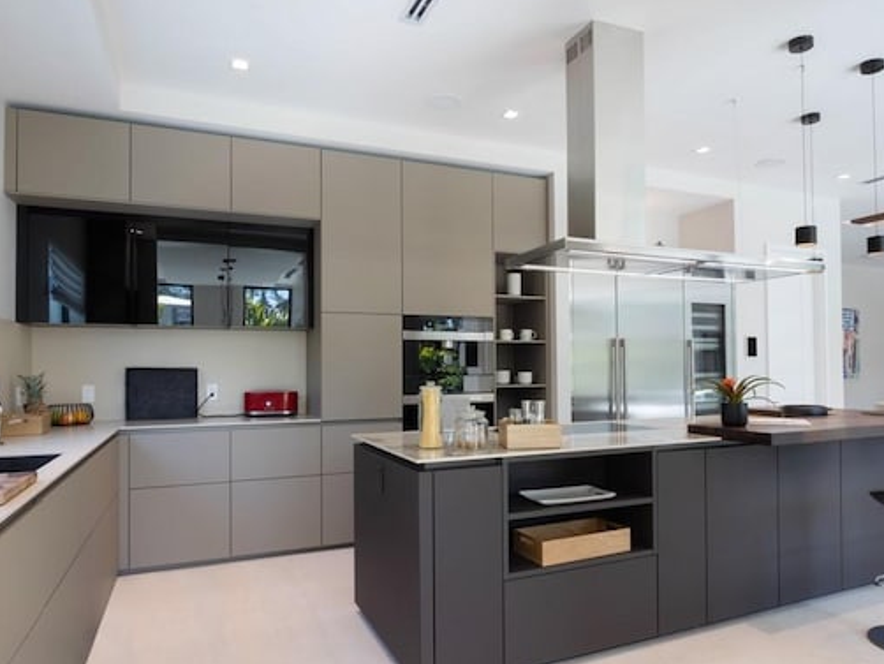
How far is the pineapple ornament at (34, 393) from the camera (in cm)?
349.5
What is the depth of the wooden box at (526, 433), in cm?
241.8
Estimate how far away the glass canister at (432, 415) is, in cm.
248.8
